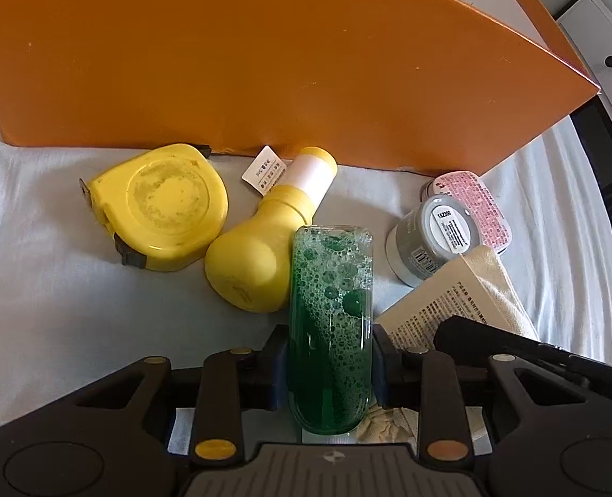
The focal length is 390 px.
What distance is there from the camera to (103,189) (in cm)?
14.0

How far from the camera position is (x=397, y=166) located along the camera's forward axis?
22.3 cm

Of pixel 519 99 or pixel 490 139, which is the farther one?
pixel 490 139

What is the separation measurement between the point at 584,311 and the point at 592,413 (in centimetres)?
25.4

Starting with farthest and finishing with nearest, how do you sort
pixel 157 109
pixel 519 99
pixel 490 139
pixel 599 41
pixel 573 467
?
pixel 599 41, pixel 490 139, pixel 519 99, pixel 157 109, pixel 573 467

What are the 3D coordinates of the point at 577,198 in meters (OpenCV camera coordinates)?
(0.265, -0.048, 0.319)

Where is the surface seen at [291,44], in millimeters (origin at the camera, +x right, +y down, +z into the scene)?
(-6, -72, 127)

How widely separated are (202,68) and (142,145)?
0.06 meters

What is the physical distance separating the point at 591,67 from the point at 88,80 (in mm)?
939

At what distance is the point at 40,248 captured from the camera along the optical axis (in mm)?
137

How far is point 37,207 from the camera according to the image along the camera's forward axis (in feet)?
0.47

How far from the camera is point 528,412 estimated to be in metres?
0.07

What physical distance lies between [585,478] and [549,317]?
0.761 ft

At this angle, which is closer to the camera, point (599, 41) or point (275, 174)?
point (275, 174)

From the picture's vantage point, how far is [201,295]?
6.26 inches

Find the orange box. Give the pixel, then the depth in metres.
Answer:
(235, 40), 0.122 metres

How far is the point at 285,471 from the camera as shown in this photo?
0.06 m

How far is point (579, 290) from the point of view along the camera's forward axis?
261mm
